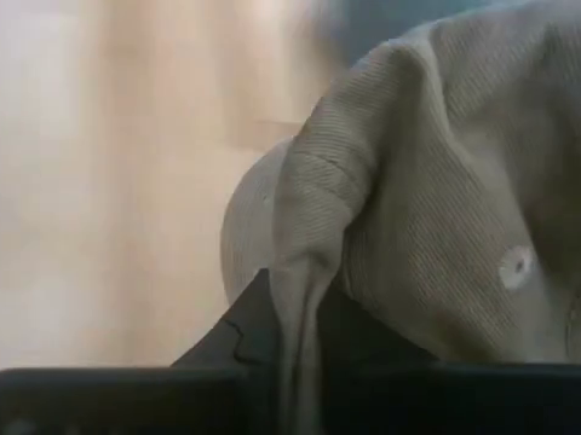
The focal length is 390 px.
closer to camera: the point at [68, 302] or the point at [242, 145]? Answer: the point at [68, 302]
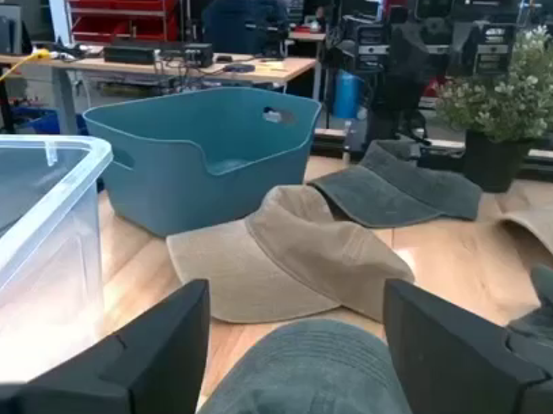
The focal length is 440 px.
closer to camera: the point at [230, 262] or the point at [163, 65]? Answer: the point at [230, 262]
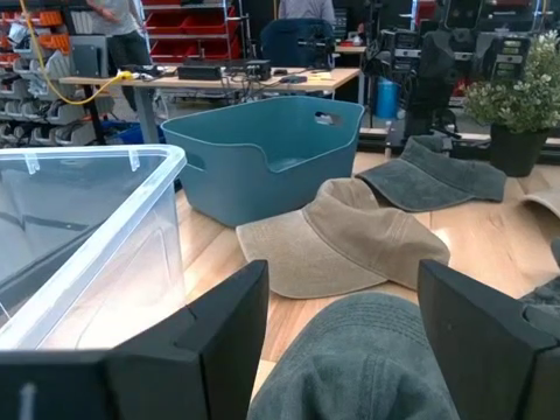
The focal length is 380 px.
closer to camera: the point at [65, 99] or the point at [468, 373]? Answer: the point at [468, 373]
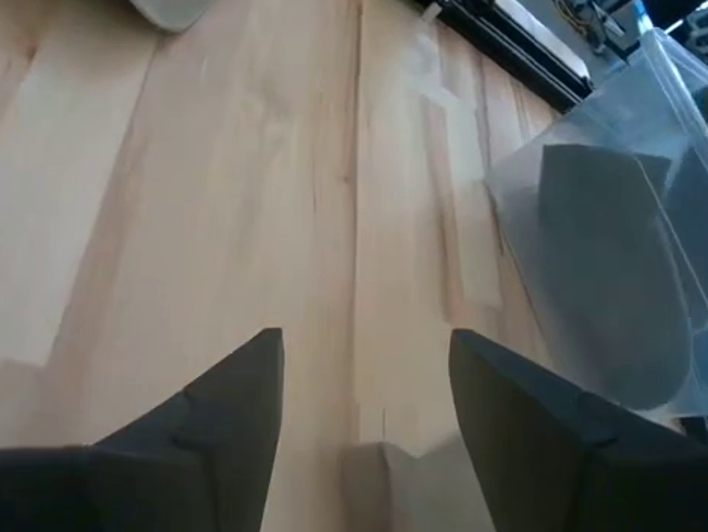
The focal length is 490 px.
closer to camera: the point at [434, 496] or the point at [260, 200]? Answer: the point at [434, 496]
